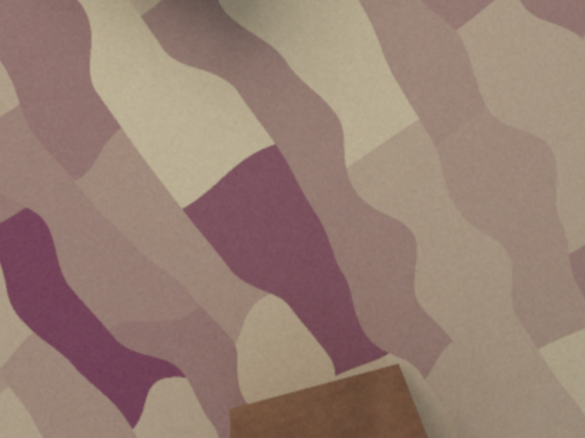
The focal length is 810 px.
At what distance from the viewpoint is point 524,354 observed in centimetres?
16.5

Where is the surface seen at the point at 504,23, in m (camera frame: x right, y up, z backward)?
(0.036, 0.034, -0.140)

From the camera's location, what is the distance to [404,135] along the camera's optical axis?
146 mm

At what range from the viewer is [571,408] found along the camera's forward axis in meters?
0.171

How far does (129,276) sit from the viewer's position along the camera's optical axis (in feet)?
0.497

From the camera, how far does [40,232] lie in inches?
5.78

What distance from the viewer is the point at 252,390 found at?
0.163 m

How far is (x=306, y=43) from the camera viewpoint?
13.8 centimetres

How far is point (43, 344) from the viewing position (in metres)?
0.155

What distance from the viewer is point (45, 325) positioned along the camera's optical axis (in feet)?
0.505

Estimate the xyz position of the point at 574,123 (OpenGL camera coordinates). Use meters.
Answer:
(0.051, 0.017, -0.148)
